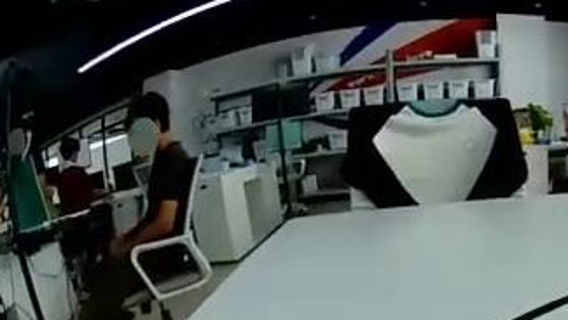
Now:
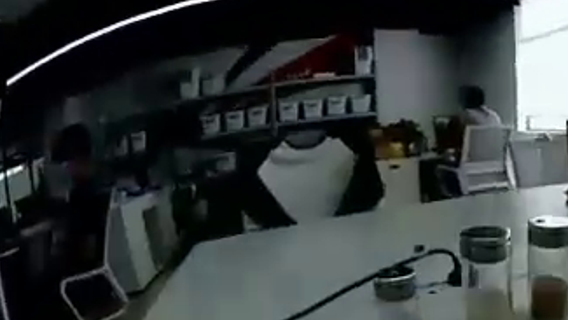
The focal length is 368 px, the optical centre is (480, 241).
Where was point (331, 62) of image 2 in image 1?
[452, 44]
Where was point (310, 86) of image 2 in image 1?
[430, 68]
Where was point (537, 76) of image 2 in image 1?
out of view
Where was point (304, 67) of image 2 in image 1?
[424, 49]
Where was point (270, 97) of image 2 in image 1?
[387, 76]
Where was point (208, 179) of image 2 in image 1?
[320, 155]
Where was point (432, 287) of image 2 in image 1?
out of view
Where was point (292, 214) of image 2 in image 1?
[414, 193]
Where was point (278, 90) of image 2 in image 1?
[396, 70]
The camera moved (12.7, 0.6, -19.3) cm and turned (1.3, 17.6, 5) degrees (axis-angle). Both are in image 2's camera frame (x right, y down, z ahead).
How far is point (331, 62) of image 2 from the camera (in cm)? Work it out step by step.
Match in image 1: (452, 44)
Lens distortion: too large to triangulate
Estimated depth ~ 453.5 cm
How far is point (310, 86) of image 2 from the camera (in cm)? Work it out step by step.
Match in image 1: (430, 68)
Lens distortion: too large to triangulate
Estimated depth ~ 441.3 cm
